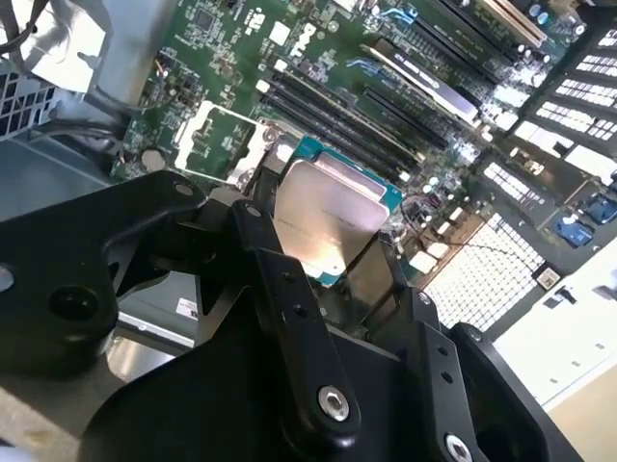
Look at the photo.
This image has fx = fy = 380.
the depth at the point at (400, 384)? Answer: 83 millimeters
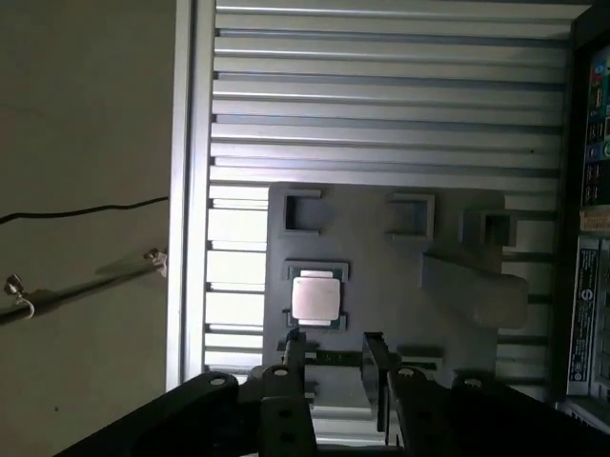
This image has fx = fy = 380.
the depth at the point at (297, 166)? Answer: 351 millimeters
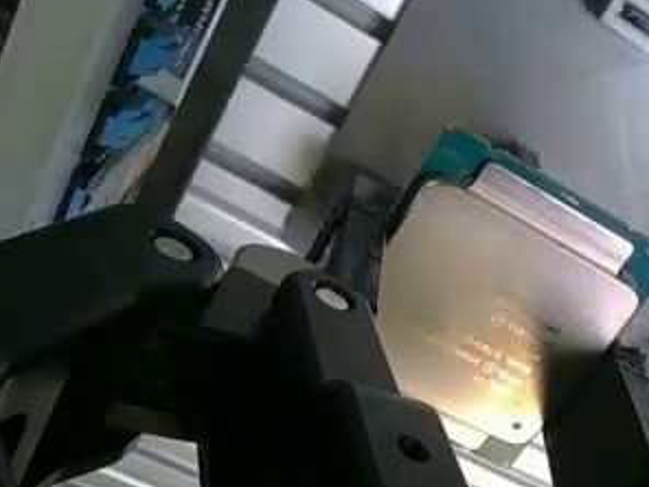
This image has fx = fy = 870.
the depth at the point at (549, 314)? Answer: 138 millimeters
